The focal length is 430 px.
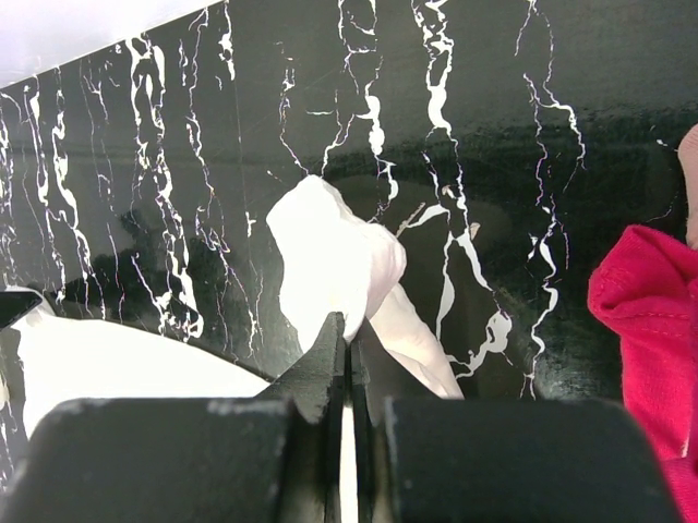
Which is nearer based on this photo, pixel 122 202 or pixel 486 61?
pixel 486 61

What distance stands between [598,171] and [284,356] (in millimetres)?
201

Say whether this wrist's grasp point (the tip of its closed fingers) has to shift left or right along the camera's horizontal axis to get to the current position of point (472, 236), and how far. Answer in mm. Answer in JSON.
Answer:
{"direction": "right", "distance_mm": 57}

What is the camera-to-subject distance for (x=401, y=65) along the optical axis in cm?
20.1

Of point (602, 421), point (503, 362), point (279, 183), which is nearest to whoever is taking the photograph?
point (602, 421)

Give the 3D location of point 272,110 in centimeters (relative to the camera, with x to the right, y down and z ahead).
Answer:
(-4.7, -8.9, 24.4)

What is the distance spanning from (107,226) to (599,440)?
39.2 cm

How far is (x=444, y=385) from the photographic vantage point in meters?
0.195

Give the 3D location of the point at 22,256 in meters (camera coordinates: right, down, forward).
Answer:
(-0.346, -0.010, 0.441)

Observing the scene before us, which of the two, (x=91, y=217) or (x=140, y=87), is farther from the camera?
(x=91, y=217)

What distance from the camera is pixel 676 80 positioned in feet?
0.495

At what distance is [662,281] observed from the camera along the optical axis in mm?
144

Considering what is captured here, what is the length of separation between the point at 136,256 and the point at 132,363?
9.7 centimetres

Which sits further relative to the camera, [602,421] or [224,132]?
[224,132]

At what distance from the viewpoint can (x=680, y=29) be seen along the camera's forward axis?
5.83 inches

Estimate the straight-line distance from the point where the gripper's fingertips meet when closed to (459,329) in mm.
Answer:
82

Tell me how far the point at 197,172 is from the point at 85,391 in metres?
0.270

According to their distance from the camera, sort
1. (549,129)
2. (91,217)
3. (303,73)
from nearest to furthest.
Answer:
1. (549,129)
2. (303,73)
3. (91,217)

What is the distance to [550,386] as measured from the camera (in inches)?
7.57

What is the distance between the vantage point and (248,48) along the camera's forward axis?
0.804ft

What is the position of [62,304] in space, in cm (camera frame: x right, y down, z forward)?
(-28.5, 3.8, 41.5)

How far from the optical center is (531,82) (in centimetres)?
17.5

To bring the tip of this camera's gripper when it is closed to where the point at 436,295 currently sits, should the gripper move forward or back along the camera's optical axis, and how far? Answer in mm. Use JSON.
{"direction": "forward", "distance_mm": 64}

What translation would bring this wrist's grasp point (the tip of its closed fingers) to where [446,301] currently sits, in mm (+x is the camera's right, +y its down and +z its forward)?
(48, -2, 62)

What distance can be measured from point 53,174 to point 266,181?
0.829 feet

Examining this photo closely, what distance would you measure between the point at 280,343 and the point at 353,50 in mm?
175

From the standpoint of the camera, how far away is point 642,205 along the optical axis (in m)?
0.163
